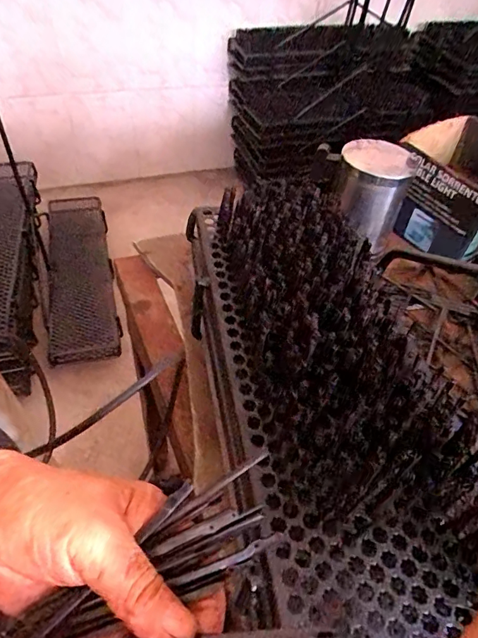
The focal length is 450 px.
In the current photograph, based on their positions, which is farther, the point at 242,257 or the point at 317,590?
the point at 242,257

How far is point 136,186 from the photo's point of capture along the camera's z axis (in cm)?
173.4

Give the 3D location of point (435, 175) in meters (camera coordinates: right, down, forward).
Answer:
(0.219, -0.160, 0.503)

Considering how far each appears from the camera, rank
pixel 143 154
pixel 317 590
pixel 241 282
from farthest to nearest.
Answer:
pixel 143 154 > pixel 241 282 > pixel 317 590

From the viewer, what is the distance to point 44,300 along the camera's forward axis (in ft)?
3.69

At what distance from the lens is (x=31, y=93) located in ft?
4.55

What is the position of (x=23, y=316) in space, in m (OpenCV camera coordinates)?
(-0.522, -0.007, 1.093)

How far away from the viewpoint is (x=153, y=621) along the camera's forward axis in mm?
176

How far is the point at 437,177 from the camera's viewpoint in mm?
501

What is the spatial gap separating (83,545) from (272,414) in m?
0.13

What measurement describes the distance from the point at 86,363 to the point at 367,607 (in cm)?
92.0

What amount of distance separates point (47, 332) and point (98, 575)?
3.181ft

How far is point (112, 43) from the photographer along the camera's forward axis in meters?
1.39

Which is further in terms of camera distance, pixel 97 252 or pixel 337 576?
pixel 97 252

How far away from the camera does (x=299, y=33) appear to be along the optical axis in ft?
4.48

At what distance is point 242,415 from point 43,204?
1.31 m

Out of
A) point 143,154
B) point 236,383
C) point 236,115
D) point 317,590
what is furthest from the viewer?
point 143,154

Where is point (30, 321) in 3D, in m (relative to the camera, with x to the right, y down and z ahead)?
(-0.496, 0.007, 1.071)

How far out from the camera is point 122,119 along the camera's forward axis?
5.203 ft

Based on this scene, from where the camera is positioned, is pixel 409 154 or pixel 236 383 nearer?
pixel 236 383

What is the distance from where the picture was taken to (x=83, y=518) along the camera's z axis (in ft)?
0.60

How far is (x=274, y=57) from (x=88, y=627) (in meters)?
1.52

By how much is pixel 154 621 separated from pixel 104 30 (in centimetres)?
157.6
